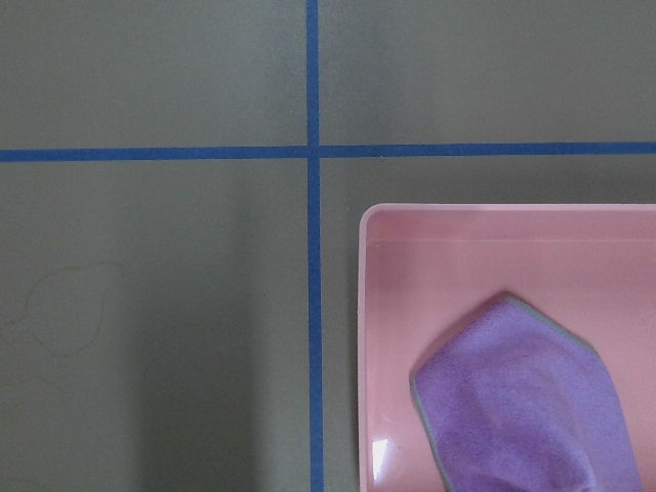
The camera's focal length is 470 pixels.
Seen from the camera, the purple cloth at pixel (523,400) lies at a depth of 35.3 centimetres.
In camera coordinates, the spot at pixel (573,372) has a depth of 36.6 centimetres.
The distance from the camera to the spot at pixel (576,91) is 40.3 centimetres.
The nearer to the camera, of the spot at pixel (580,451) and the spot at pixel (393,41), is the spot at pixel (580,451).
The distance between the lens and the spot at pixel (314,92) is 39.9 centimetres.
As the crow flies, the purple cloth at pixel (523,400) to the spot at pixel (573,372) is 4.9 centimetres.
